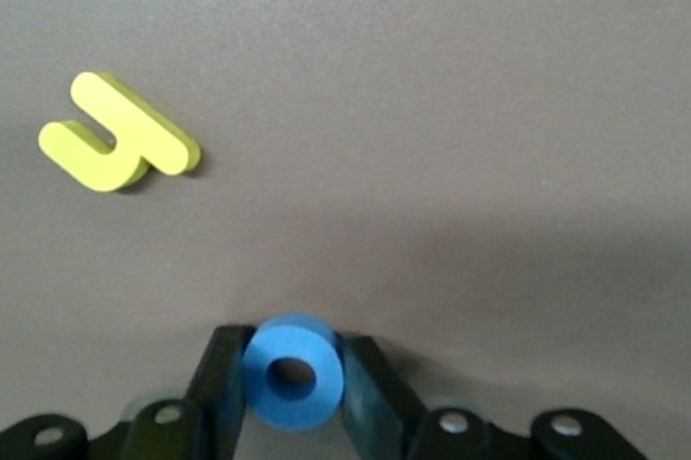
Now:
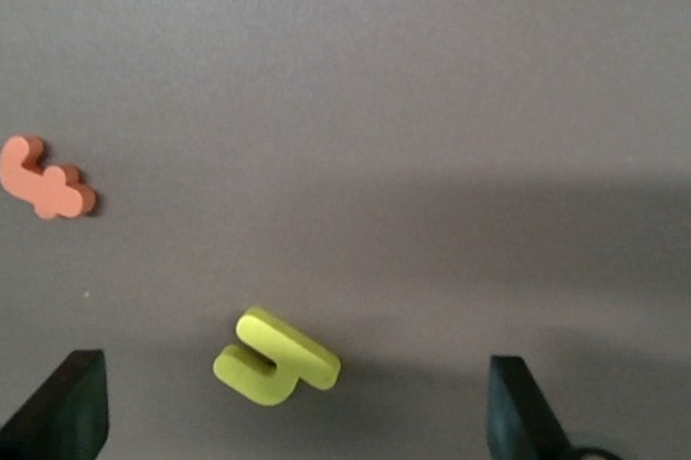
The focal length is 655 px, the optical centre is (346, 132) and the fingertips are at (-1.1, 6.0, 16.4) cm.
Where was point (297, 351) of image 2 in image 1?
[145, 124]
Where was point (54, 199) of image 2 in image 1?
out of view
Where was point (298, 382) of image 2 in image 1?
[140, 163]
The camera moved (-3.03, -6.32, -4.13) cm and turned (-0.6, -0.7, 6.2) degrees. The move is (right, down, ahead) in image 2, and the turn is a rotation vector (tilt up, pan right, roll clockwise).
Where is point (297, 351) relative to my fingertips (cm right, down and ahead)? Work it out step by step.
In image 1: (145, 124)
Lens distortion: small
Without the rotation = (145, 124) rotated by (0.6, 0.7, -6.2) degrees = (154, 138)
Shift in y = 138 − 351 = -213 px
Pixels from centre = 138 − 132 = 6 px
Depth = (focal length × move down − pixels from centre × move ahead) ÷ shift = (655 × (-6.32) − 6 × (-4.13)) ÷ (-213) = (-4139.6 − (-24.78)) ÷ (-213) = -4114.82 ÷ (-213) = 19.3 cm
Right of the camera = (x − centre x) × depth ÷ focal length = (297 − 346) × 19.3 ÷ 655 = -1.4 cm
Down from the camera = (y − centre y) × depth ÷ focal length = (351 − 132) × 19.3 ÷ 655 = 6.5 cm
From the fingertips = (right, down, depth) − fingertips = (-1.4, 6.5, 19.3) − (-1.1, 6.0, 16.4) = (-0.3, 0.5, 2.9) cm
Would closing now pinch that exact spot? no
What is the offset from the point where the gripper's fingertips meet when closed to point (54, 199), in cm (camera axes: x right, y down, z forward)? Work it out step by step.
In image 1: out of view, so can't triangulate
Depth by eye ≈ 19.8 cm
Right of the camera = (x − centre x) × depth ÷ focal length = (54 − 346) × 19.8 ÷ 655 = -8.8 cm
Down from the camera = (y − centre y) × depth ÷ focal length = (199 − 132) × 19.8 ÷ 655 = 2.0 cm
From the fingertips = (right, down, depth) − fingertips = (-8.8, 2.0, 19.8) − (-1.1, 6.0, 16.4) = (-7.7, -4.0, 3.4) cm
Would closing now pinch that exact spot? no
